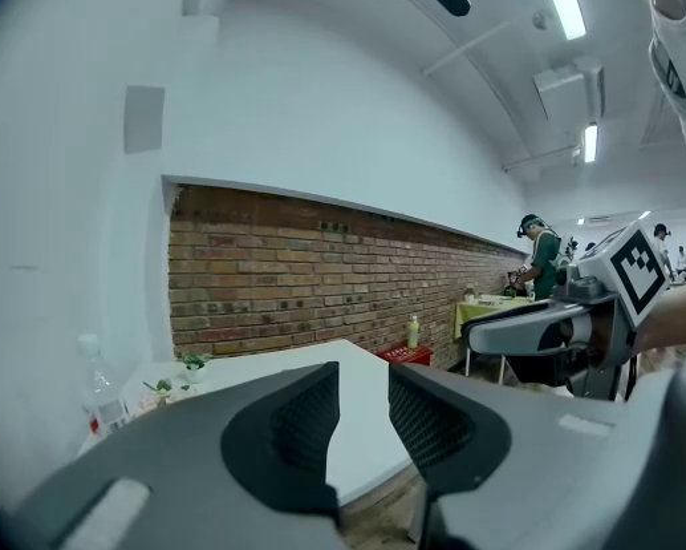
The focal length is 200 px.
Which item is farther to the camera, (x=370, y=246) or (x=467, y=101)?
(x=467, y=101)

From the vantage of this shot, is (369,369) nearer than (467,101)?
Yes

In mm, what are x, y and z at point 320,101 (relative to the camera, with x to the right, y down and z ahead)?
(-139, -906, 857)

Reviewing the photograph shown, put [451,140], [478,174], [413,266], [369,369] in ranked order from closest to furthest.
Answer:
[369,369]
[413,266]
[451,140]
[478,174]

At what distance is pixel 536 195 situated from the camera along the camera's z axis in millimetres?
2859

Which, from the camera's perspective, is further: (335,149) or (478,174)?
(478,174)

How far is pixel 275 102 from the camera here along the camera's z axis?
29.27 inches

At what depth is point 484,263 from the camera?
80.40 inches

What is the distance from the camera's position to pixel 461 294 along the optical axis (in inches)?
67.73

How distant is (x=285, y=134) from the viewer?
78.2cm

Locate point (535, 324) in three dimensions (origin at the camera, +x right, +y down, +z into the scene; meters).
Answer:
(0.147, 0.040, 0.113)

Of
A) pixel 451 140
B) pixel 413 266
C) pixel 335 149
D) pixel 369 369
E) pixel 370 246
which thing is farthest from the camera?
pixel 451 140

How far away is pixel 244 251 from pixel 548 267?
77.41 inches

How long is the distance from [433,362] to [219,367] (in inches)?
60.19

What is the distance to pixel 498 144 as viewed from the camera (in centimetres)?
223.4

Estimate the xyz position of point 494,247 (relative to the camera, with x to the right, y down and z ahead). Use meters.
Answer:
(2.003, -0.359, 2.228)

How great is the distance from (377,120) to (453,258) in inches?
50.97

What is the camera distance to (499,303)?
1.38 meters

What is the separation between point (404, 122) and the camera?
1178 millimetres

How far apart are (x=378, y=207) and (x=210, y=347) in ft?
3.45

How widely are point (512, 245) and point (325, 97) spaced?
10.108ft

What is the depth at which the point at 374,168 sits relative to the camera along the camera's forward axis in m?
1.03

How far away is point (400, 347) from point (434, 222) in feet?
2.97
